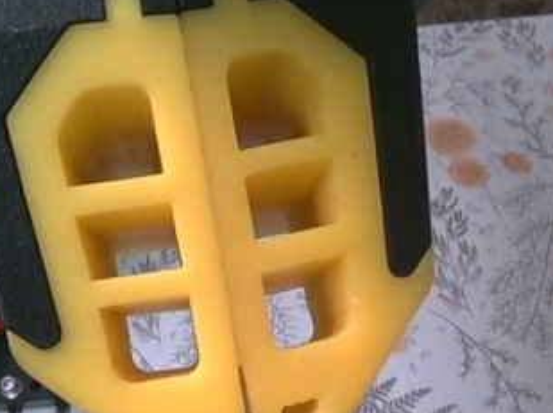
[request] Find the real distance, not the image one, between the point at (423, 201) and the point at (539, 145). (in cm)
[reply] 50.4 cm.
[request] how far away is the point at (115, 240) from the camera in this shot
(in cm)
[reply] 8.7 cm.
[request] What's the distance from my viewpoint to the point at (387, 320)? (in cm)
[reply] 8.5 cm.
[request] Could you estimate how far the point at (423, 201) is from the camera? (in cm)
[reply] 8.3 cm.
